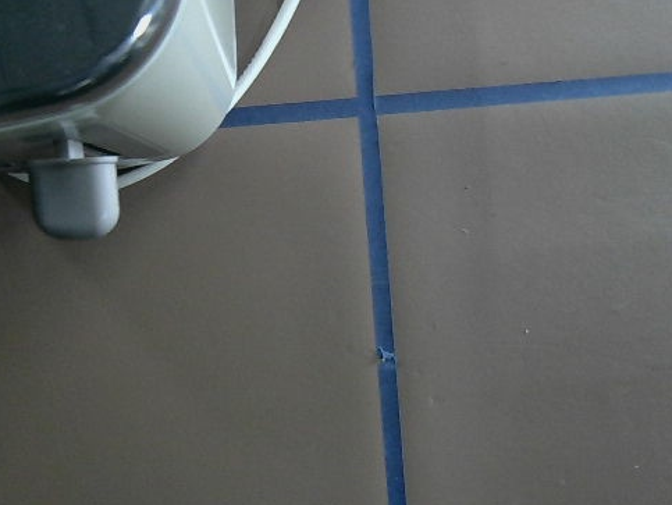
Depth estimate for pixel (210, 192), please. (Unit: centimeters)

About 33.7 cm

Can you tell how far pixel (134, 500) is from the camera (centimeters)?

About 34.5 cm

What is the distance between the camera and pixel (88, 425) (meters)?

About 0.340 m

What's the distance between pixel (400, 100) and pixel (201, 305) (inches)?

About 5.9 in

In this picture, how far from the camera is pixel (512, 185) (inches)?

About 13.8 in

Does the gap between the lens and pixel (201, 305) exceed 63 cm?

No

